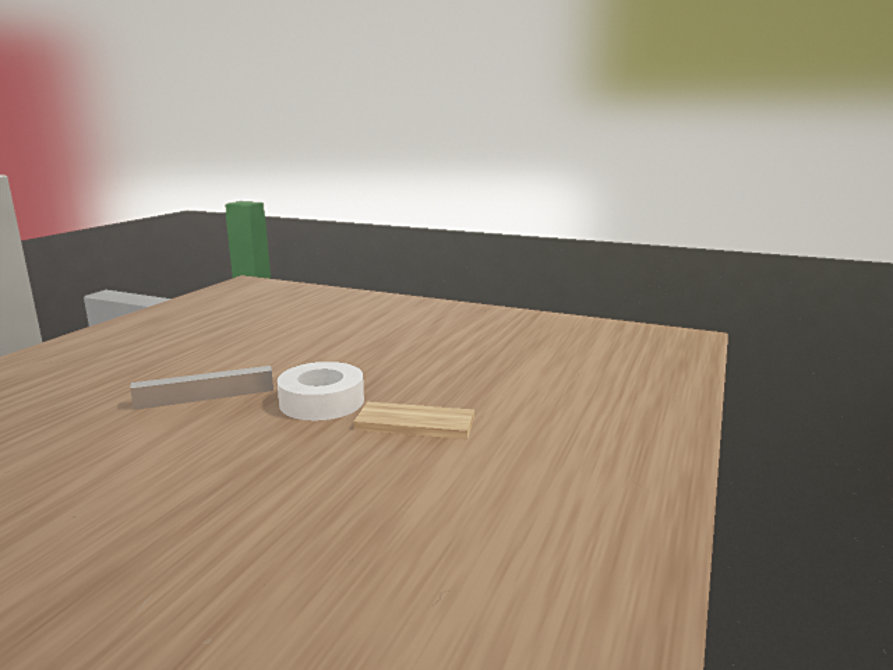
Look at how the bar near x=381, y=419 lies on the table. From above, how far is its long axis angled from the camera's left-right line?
10°
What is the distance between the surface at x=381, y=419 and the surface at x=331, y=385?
4.6 centimetres
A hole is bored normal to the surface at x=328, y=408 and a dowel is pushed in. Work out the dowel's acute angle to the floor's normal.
90°
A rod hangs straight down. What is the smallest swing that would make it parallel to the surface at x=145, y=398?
0°
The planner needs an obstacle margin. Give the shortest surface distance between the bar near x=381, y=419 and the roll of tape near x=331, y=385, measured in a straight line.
0.7 centimetres
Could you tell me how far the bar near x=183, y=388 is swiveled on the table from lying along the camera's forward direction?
70°
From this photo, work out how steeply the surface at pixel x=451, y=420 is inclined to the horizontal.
0°
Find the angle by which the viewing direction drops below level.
19°
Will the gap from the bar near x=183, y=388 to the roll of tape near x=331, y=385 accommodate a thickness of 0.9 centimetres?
Yes
